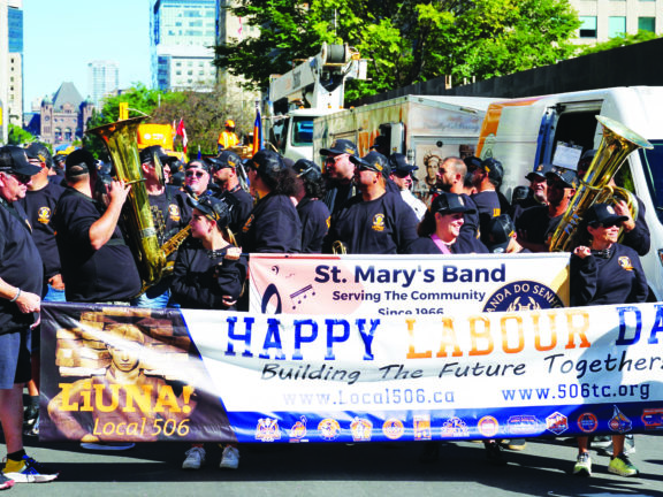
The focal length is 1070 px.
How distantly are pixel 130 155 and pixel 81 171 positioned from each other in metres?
0.50

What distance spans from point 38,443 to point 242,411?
206 cm

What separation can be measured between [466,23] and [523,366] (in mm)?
34327

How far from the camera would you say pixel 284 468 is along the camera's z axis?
711cm

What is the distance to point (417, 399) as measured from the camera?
6707mm

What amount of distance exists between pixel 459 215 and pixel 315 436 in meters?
1.96

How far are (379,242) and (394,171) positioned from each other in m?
3.42

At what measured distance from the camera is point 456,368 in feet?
22.2

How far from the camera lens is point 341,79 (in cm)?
2598

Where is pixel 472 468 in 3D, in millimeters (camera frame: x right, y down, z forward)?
(956, 1494, 7230)

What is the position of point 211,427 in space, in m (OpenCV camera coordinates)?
(-0.74, 1.10, 6.54)

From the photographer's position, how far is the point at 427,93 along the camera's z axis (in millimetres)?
30281

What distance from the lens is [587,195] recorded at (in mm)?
8219

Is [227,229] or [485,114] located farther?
[485,114]

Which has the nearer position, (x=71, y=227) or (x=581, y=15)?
(x=71, y=227)

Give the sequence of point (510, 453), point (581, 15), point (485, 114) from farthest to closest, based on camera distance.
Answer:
point (581, 15) → point (485, 114) → point (510, 453)

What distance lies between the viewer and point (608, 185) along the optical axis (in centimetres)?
809

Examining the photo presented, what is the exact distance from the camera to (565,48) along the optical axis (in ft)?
150

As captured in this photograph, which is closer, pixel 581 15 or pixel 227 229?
pixel 227 229

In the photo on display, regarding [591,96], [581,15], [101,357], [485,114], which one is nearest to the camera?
[101,357]

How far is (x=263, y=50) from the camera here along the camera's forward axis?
44.0 meters

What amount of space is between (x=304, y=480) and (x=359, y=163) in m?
2.57

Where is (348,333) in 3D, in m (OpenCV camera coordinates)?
(0.10, 0.53, 6.70)
